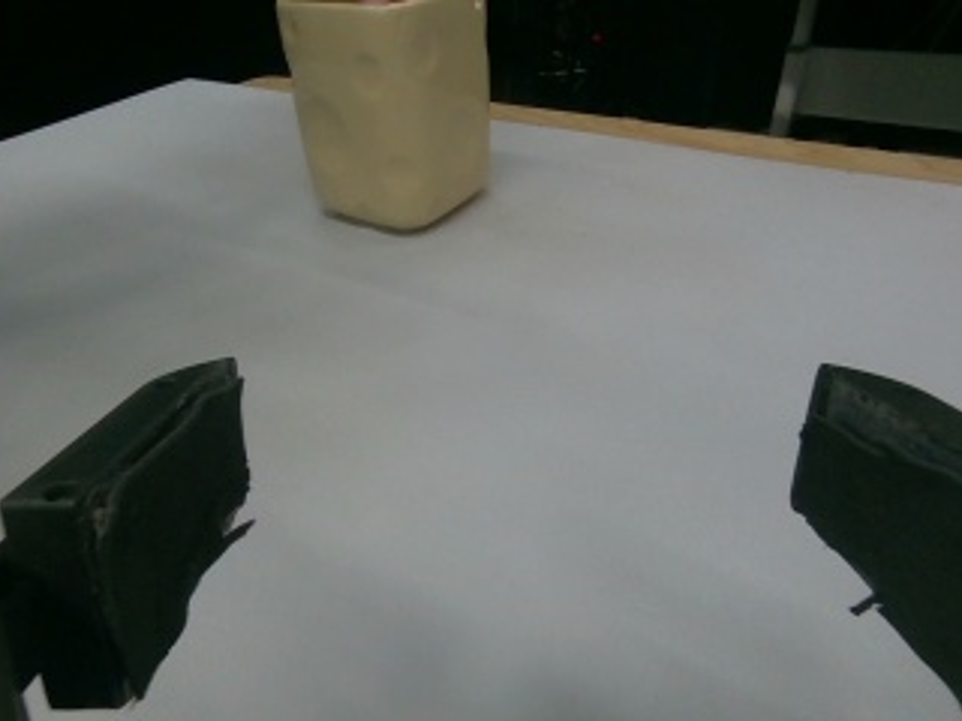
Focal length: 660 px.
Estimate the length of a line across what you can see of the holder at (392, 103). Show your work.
True size ≈ 9.8 cm
Edges: (299, 115), (488, 115)
Apparent size = 488 - 299 = 189 px
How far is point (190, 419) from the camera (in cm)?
7.8
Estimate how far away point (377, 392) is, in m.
0.247
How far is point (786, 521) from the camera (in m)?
0.187
